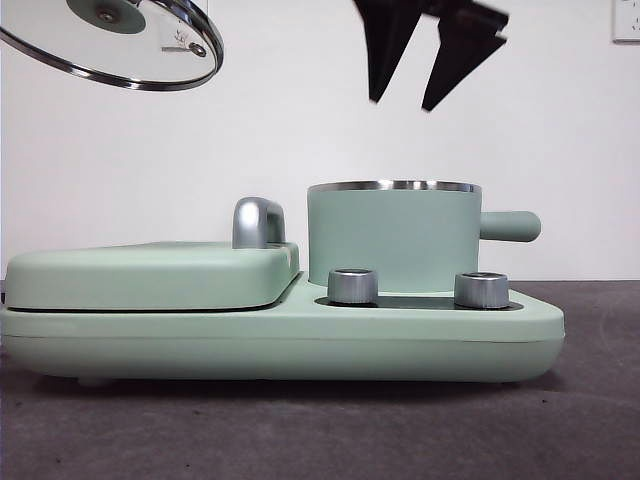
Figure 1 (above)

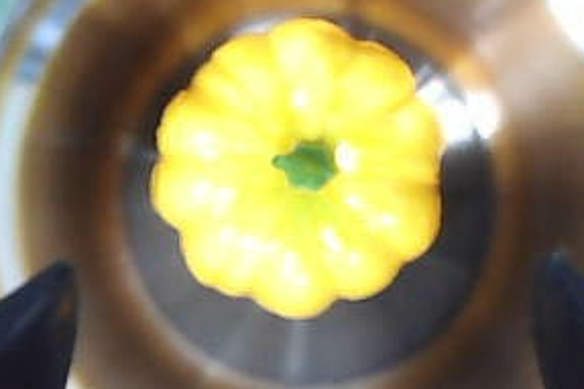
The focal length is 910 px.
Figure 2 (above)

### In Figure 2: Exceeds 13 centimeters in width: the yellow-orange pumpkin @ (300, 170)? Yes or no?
no

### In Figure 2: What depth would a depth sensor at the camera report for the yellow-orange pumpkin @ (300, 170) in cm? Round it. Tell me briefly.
23 centimeters.

